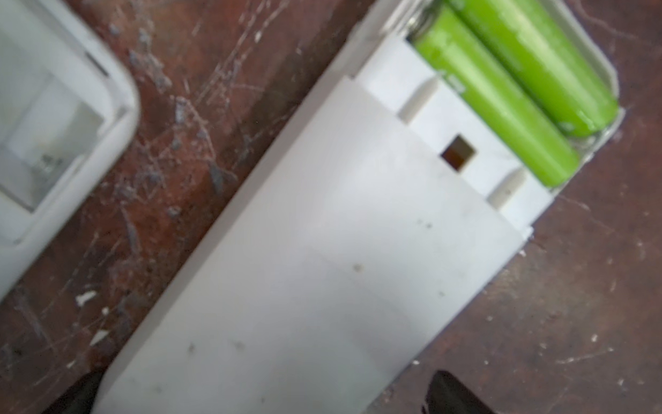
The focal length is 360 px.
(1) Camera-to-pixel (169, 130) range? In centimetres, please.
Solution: 7 centimeters
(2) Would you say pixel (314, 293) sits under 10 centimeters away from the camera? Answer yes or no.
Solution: yes
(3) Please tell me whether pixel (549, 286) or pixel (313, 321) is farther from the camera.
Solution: pixel (549, 286)
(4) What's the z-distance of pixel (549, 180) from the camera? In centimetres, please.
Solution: 8 centimeters
